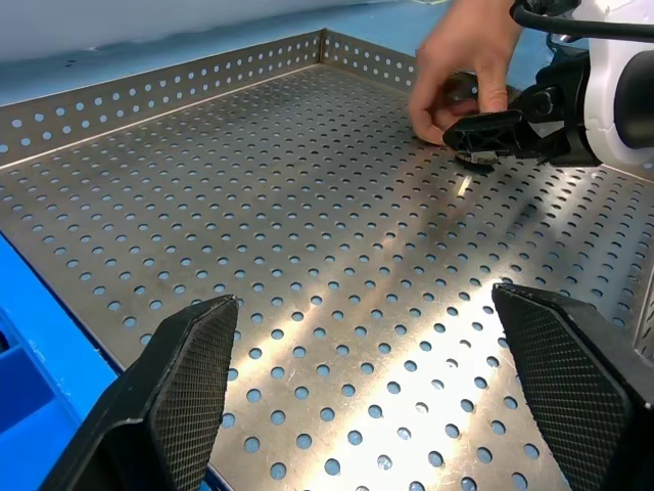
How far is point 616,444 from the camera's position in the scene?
62 mm

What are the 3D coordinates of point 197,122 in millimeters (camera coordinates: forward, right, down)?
(354, -114, -111)

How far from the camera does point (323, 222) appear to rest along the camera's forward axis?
0.888ft

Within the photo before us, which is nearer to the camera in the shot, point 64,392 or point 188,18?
point 64,392

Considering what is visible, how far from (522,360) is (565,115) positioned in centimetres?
20.6

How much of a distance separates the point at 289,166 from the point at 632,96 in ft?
0.72

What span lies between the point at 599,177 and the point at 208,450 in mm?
385

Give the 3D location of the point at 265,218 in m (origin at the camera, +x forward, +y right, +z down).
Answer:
(0.270, -0.042, -0.020)

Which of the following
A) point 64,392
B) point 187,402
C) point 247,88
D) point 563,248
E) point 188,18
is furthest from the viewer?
point 188,18

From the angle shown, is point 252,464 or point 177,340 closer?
point 177,340

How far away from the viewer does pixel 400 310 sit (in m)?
0.22

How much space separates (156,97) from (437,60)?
0.805ft

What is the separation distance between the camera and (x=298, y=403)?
0.18m

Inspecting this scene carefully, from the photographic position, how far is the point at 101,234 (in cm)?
24.5

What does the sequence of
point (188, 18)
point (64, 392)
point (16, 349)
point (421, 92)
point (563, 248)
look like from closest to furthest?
1. point (64, 392)
2. point (16, 349)
3. point (563, 248)
4. point (421, 92)
5. point (188, 18)

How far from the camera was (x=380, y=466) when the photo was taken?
0.16m

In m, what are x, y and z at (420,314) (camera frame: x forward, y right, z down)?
(0.222, 0.051, 0.036)

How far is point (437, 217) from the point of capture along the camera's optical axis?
287 mm

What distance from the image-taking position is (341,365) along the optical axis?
0.636ft

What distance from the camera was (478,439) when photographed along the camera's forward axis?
0.572 ft

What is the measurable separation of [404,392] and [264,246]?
11.9 cm

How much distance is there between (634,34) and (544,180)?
0.17 metres

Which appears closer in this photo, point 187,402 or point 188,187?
point 187,402
